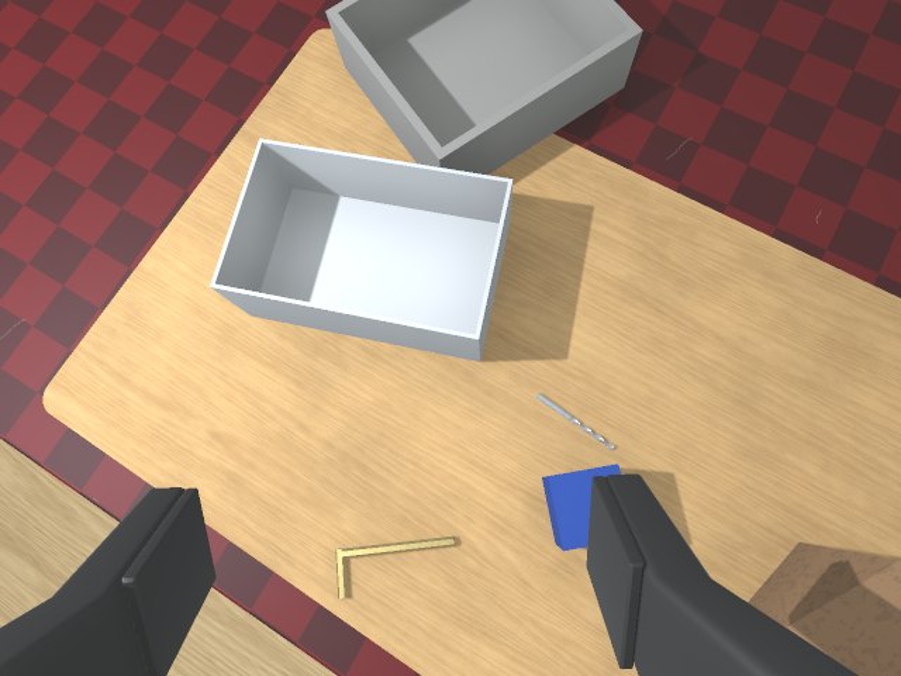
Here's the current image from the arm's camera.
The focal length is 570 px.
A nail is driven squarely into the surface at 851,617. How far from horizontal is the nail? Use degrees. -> 55 deg
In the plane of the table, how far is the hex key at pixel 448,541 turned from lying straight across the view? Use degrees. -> 6 deg
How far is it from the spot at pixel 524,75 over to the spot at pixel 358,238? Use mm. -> 165 millimeters
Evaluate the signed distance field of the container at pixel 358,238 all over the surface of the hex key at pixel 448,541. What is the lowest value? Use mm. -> 104 millimeters
